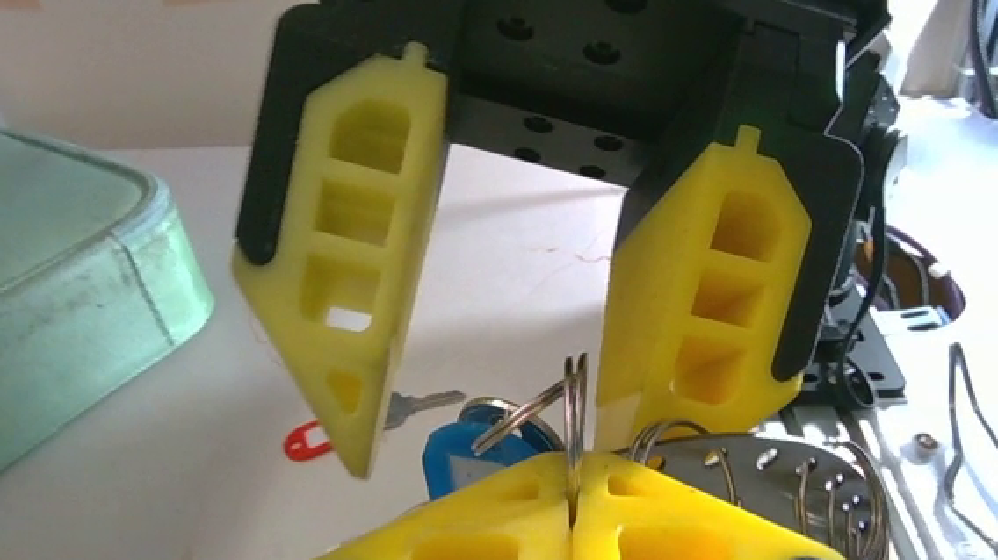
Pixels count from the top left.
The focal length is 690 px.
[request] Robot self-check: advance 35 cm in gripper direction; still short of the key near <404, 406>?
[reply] No.
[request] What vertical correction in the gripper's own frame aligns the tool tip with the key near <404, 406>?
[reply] 16.8 cm down.
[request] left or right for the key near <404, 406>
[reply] Left.
